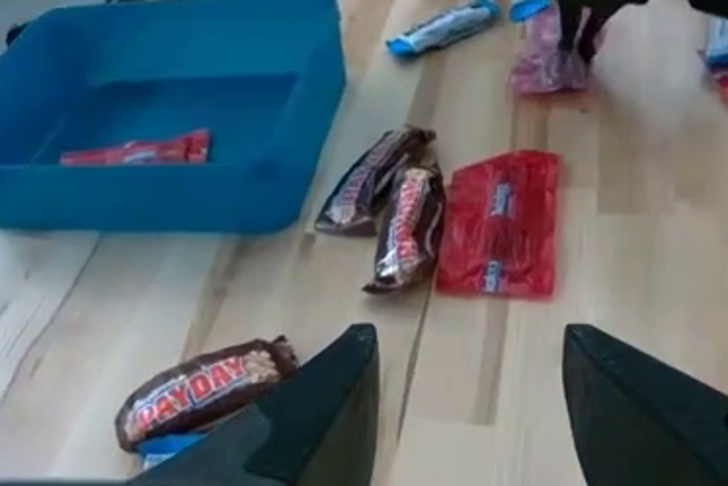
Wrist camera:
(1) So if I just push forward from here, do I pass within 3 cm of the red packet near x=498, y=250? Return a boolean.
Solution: False
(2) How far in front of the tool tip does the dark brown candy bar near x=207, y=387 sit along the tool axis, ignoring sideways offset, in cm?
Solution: 16.4 cm.
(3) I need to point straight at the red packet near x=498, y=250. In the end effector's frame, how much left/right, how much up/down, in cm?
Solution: It's 3.5 cm right and 6.9 cm down.
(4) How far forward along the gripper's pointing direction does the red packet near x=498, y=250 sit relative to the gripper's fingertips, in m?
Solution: 0.230 m or so.
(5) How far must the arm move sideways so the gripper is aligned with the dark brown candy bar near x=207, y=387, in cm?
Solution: It comes to 11.0 cm left.
